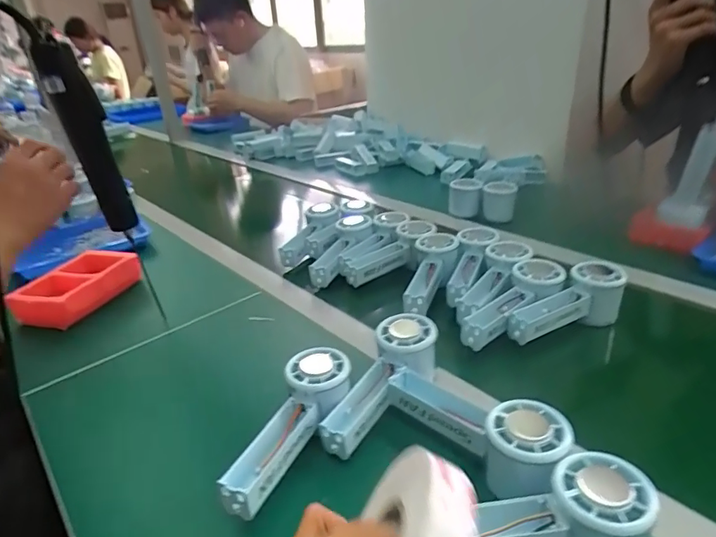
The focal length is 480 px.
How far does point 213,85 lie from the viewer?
1850 millimetres

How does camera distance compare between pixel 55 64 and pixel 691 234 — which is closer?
pixel 55 64

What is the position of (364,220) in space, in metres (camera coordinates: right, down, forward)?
(0.009, -0.073, 0.732)

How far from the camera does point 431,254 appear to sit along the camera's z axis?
0.63m

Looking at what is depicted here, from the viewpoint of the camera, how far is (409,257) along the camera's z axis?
69.4 cm

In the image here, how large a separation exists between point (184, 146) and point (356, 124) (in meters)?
0.63

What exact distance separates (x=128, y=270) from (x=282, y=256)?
214mm

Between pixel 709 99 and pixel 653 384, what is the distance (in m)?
0.48

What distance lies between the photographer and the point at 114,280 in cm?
64.5

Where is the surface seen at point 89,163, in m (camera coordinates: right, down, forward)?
(-0.295, -0.116, 0.523)

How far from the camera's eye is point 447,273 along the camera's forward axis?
62.6 cm

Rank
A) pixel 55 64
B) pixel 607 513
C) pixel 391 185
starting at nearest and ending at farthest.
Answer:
pixel 607 513
pixel 55 64
pixel 391 185

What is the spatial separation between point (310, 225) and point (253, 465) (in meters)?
0.47

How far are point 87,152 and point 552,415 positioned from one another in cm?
52.8

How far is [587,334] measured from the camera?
556mm

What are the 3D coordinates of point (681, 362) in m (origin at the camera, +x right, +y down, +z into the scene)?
(0.561, 0.163, 0.829)

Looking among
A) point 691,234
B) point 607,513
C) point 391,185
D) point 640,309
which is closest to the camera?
point 607,513

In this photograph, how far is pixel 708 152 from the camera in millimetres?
659

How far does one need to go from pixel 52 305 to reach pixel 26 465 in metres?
0.20

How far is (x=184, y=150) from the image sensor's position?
1597 mm

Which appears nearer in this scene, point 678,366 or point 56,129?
point 678,366

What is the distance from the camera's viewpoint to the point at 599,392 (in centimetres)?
87.1

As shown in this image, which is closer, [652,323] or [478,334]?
[478,334]
